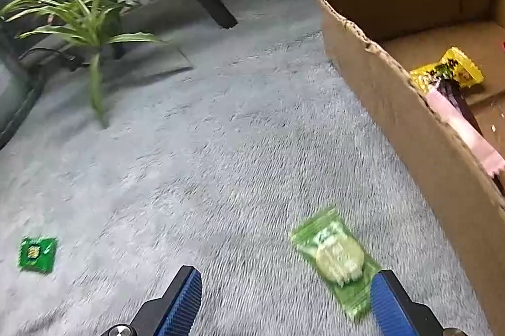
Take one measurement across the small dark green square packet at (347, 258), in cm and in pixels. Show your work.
Actual size ≈ 2.3 cm
Opposite edges: (321, 278), (363, 247)
Size in the image = √((363 − 321)² + (278 − 247)²) = 52 px
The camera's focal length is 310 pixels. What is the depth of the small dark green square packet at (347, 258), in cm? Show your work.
Distance = focal length × actual size ÷ size in the image = 310 × 2.3 ÷ 52 = 13.7 cm
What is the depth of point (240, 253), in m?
0.145
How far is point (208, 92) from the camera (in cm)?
20.2
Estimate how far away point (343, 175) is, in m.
0.153
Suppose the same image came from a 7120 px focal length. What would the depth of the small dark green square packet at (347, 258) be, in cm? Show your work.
Distance = focal length × actual size ÷ size in the image = 7120 × 2.3 ÷ 52 = 314.9 cm
